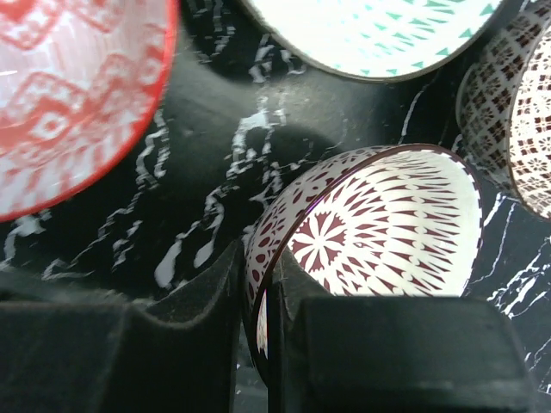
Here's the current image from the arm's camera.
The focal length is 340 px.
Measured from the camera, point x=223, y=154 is 6 in away.
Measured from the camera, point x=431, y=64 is 4 in away.
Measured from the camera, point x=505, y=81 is 5 in away.
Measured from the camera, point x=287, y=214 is 5 in away.
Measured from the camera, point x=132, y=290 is 7 in away.
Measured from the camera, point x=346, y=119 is 7 in away.
